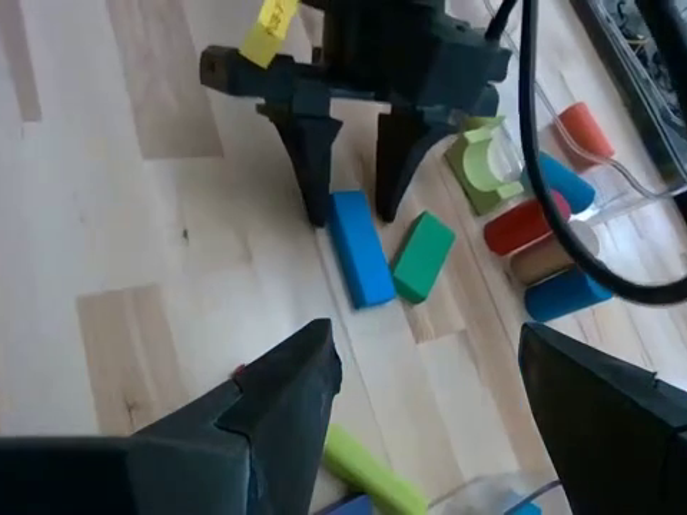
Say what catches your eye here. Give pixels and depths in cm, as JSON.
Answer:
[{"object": "green block", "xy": [424, 255], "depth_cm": 30.7}, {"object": "yellow-green cylinder", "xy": [369, 465], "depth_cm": 23.2}, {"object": "bar", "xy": [361, 255], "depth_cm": 28.8}]

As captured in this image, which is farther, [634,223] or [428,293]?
[634,223]

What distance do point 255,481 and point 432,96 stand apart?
0.204 metres

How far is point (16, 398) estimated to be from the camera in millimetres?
210

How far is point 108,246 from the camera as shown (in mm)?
247

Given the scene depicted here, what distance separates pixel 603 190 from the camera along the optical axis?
1.461ft

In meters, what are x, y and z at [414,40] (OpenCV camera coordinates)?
(0.035, -0.105, 0.221)

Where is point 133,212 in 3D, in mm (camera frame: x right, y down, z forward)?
(-112, -24, 259)

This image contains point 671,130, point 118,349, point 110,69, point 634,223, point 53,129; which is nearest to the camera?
point 118,349

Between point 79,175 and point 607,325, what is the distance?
39.8 centimetres

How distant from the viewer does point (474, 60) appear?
0.218m

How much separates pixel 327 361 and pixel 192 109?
0.818ft

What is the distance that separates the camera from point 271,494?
0.065m

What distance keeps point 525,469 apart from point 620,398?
0.884 ft

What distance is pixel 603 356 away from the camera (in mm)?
80

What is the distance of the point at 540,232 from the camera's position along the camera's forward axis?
1.040 feet

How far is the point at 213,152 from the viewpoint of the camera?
291 millimetres

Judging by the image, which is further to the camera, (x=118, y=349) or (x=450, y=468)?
(x=450, y=468)
